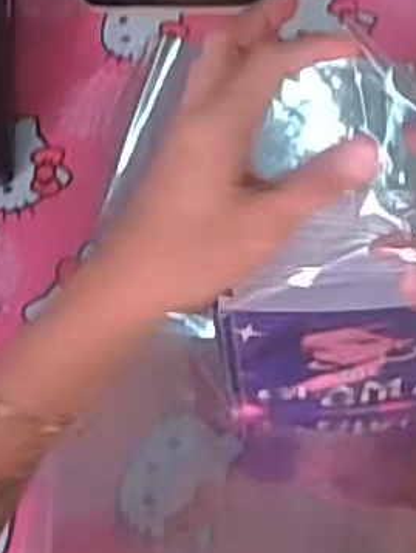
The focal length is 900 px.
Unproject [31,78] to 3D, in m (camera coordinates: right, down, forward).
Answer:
(-0.146, -0.163, 0.732)

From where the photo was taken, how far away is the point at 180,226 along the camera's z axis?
0.368 meters

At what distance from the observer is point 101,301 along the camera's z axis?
0.376 m

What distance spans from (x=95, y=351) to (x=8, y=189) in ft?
1.164

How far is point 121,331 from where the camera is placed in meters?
0.380

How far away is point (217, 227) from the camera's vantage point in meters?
0.370

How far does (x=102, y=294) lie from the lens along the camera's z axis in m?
0.376

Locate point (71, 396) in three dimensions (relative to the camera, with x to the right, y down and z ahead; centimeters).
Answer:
(-5.6, 4.8, 38.5)

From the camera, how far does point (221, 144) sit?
0.368 metres

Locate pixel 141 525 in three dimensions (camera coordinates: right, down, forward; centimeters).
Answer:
(-4.2, 15.5, 60.6)

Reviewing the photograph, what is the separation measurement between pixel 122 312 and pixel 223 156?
76 millimetres

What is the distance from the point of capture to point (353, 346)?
1.621ft

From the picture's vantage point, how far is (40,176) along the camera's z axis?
0.706 meters

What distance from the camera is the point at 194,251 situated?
1.229 ft
